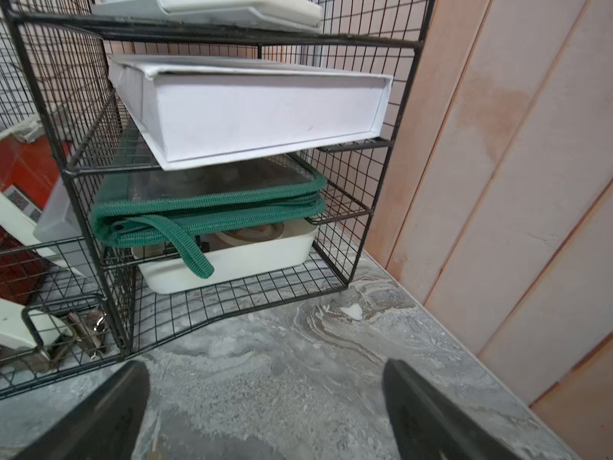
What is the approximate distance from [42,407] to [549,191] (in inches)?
16.82

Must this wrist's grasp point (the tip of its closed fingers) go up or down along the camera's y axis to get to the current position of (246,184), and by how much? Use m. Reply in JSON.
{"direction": "up", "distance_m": 0.088}

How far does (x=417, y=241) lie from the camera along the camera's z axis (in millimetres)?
356

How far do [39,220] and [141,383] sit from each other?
19.2 cm

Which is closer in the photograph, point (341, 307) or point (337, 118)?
point (337, 118)

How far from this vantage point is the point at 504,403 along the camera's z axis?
0.243m

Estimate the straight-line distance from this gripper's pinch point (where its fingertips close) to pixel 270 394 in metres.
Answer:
0.122

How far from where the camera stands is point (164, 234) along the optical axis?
7.26 inches

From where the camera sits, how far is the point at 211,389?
0.623ft

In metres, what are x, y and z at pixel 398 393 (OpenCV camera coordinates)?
(0.030, 0.051, 0.091)

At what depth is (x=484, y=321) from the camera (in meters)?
0.303

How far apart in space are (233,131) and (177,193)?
72 mm

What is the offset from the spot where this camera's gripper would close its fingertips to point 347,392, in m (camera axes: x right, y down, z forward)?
(0.043, 0.067, 0.112)

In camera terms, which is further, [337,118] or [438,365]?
[438,365]

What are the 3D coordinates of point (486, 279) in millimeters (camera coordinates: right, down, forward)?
(185, 48, 300)

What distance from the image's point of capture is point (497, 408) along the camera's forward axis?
23.5 cm

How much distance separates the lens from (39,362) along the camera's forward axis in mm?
164

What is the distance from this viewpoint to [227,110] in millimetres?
153

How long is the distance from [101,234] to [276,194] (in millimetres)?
136

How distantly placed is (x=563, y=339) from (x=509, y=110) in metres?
0.193

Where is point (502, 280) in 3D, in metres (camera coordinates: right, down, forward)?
(0.192, 0.047, 0.288)

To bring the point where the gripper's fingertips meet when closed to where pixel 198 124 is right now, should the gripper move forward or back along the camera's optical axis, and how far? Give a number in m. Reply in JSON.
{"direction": "forward", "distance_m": 0.051}

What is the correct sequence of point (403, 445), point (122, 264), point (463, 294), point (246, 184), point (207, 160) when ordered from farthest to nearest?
point (463, 294) → point (246, 184) → point (122, 264) → point (207, 160) → point (403, 445)

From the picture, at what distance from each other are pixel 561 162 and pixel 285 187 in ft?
0.739

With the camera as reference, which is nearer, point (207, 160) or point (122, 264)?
point (207, 160)

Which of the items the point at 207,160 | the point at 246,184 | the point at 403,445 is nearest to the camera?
the point at 403,445

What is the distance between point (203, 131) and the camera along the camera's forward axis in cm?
14.9
